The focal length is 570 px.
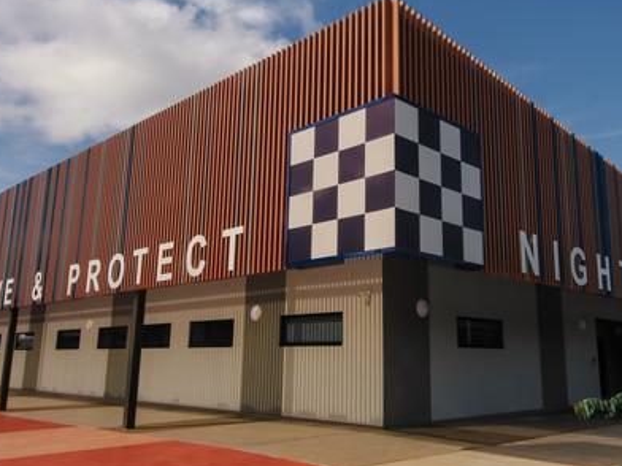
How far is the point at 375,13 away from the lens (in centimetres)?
1078

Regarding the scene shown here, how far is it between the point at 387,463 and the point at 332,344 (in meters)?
5.45

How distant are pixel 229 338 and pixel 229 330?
235 millimetres

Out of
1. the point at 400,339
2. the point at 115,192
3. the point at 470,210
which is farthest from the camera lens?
the point at 115,192

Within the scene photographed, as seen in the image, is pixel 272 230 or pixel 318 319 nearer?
pixel 272 230

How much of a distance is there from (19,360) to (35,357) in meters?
1.78

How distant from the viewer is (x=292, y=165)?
1133 centimetres

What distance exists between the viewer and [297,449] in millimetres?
9864

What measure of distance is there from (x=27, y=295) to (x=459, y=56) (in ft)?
53.1

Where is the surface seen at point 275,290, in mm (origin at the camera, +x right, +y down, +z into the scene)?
(-943, 1578, 15545)

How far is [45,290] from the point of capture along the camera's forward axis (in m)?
19.2

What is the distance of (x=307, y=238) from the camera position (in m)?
10.6

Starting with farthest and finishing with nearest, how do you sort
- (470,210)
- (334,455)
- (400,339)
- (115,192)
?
1. (115,192)
2. (400,339)
3. (470,210)
4. (334,455)

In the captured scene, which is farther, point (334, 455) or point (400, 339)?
point (400, 339)

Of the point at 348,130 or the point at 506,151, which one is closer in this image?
the point at 348,130

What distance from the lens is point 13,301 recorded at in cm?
2070

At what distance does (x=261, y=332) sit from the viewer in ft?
51.7

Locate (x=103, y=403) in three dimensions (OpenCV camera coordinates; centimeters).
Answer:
(-721, 600, 2055)

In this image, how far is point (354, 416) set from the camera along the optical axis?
42.3ft

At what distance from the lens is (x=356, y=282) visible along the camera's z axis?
1352cm

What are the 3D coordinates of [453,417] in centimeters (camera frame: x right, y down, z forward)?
(355, 461, 1376)

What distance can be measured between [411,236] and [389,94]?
2617 millimetres

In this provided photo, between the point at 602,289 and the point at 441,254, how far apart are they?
8019 millimetres
